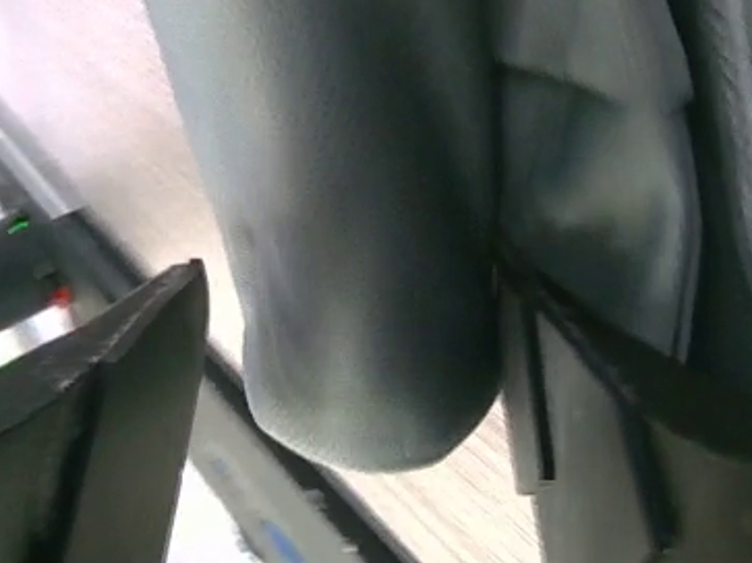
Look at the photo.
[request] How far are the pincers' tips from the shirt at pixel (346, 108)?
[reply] 1.8 inches in a straight line.
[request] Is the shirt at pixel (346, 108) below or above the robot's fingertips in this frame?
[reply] The shirt at pixel (346, 108) appears above the robot's fingertips in the frame.
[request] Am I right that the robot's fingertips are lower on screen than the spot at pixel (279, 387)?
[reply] No.
